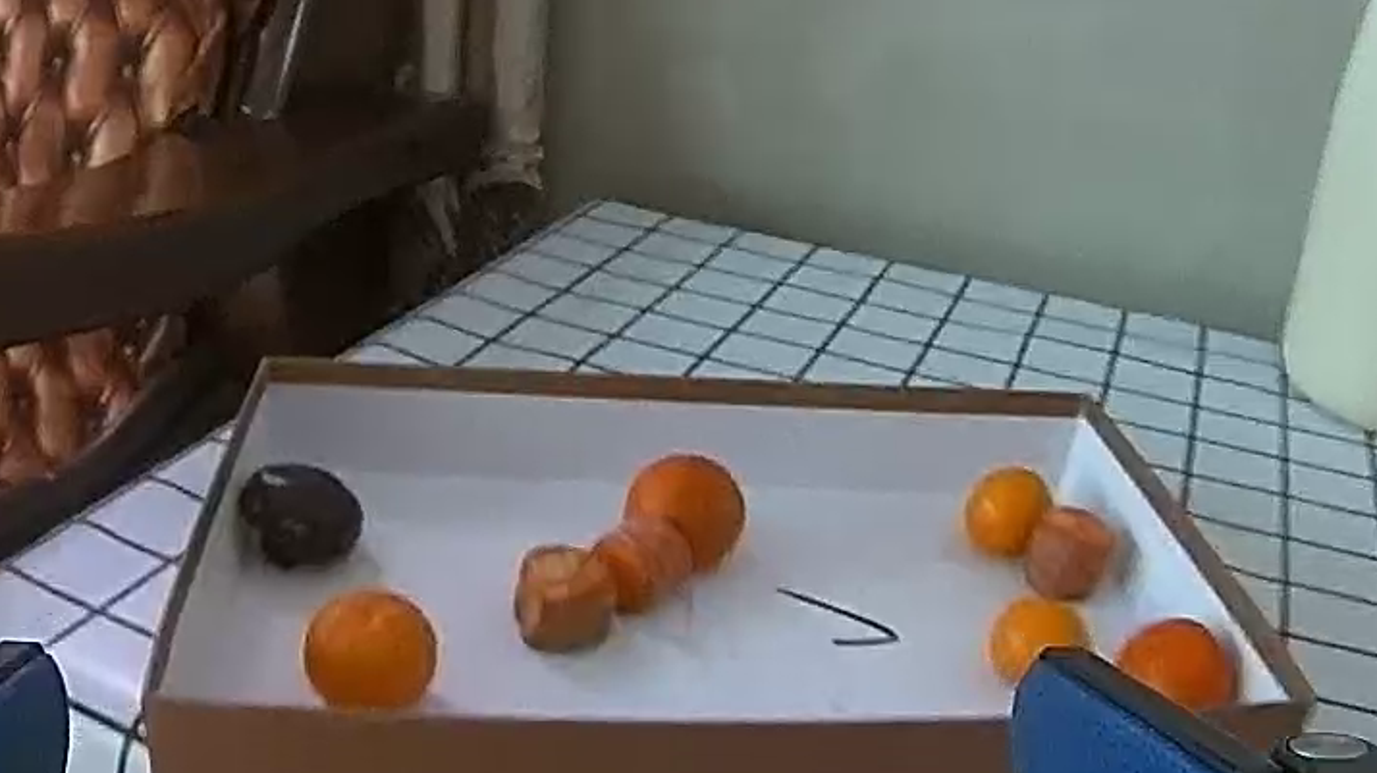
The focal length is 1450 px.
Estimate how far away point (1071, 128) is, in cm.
79.6
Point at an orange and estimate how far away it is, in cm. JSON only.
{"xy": [369, 652], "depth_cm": 40.2}
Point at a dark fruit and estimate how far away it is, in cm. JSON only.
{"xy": [294, 513], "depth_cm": 48.1}
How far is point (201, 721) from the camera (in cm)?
35.3
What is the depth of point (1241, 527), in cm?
55.0
